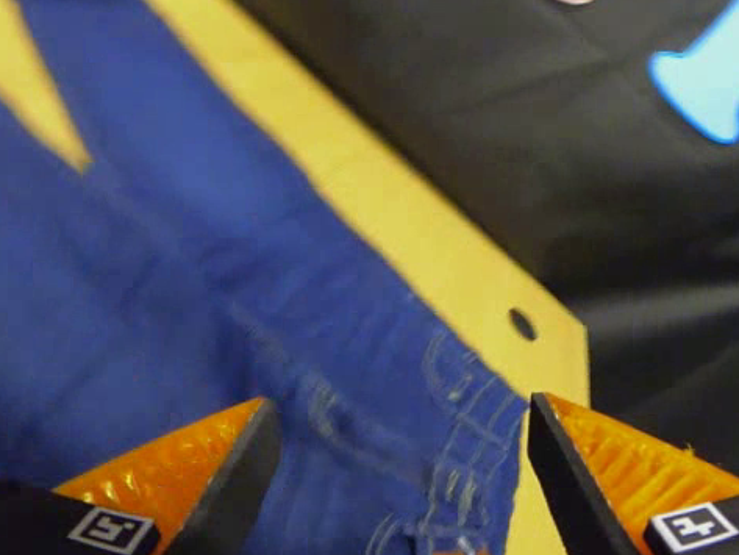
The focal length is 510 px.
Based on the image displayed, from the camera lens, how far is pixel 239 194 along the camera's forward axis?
41.3 centimetres

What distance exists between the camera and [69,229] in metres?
0.279

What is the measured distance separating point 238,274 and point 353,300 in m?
0.109

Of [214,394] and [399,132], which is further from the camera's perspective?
[399,132]

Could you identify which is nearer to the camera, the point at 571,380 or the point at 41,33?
the point at 41,33

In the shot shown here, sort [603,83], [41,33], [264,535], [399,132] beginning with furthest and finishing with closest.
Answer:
[399,132]
[603,83]
[41,33]
[264,535]

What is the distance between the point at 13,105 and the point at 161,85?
0.169m

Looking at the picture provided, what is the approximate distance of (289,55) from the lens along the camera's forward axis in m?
0.688

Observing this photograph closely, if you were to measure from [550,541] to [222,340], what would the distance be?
366 mm

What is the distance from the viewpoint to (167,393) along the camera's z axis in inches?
10.54

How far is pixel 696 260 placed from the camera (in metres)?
0.681

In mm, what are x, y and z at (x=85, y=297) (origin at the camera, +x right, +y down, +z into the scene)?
(-168, 21, 263)

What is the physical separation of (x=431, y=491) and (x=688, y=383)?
698mm

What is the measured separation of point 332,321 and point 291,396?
8.9 centimetres

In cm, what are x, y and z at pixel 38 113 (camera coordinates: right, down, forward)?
(-26.4, -12.8, 30.8)

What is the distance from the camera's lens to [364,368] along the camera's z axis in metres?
0.390

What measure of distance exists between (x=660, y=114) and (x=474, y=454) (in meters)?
0.525

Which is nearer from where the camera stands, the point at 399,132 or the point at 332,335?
the point at 332,335

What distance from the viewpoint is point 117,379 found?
25.1cm

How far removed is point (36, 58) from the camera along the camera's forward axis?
12.90 inches

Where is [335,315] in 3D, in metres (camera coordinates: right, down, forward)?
(-0.028, 0.035, 0.403)

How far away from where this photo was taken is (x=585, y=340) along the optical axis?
74.5 centimetres

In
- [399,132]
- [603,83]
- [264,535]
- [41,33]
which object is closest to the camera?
[264,535]
